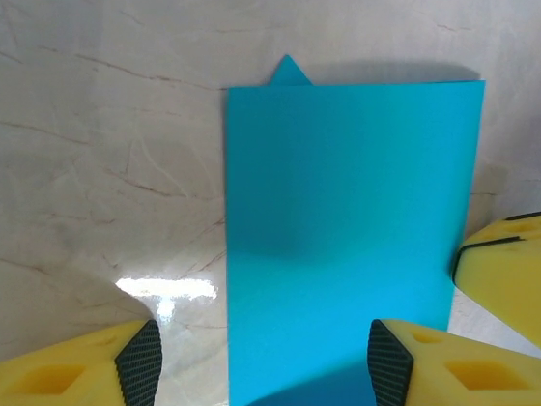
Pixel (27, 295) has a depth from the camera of 7.4 cm.
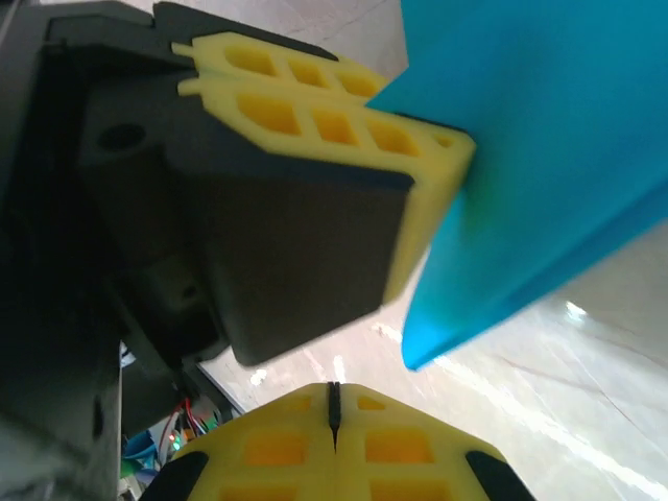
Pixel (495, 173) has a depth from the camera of 8.9 cm.
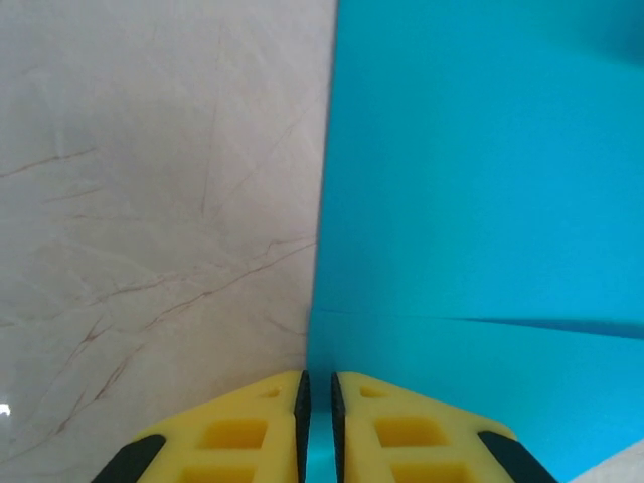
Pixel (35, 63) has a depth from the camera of 6.3 cm.
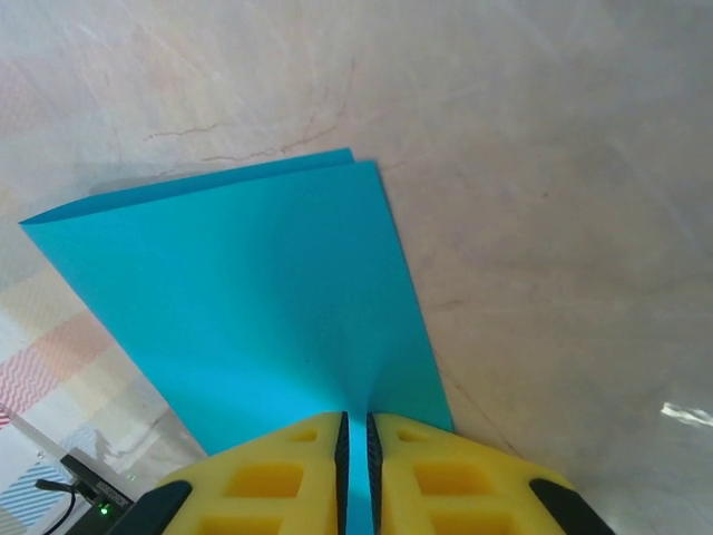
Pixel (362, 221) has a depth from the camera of 6.1 cm.
